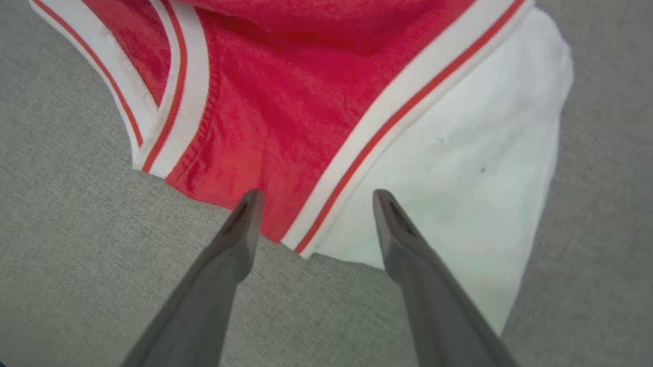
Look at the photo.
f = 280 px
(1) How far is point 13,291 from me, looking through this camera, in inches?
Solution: 5.6
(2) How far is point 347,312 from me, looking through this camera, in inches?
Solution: 5.5
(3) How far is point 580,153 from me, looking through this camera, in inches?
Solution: 5.9
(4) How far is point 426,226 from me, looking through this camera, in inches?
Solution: 5.2
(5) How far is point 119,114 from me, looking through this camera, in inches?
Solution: 5.5
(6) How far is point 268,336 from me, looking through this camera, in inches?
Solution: 5.5
